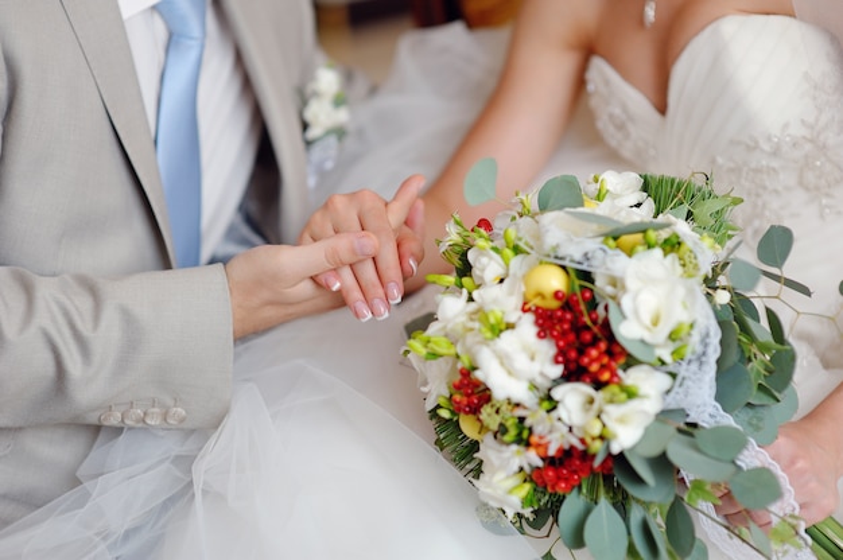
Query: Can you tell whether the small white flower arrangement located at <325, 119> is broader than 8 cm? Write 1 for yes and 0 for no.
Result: 0
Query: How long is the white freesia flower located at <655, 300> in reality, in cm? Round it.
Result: My estimate is 6 cm.
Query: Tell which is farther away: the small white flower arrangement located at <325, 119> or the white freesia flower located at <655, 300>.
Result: The farther one is the small white flower arrangement.
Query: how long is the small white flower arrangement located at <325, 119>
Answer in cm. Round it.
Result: Somewhere around 12 cm.
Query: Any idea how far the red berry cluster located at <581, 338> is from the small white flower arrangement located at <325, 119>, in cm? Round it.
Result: About 60 cm.
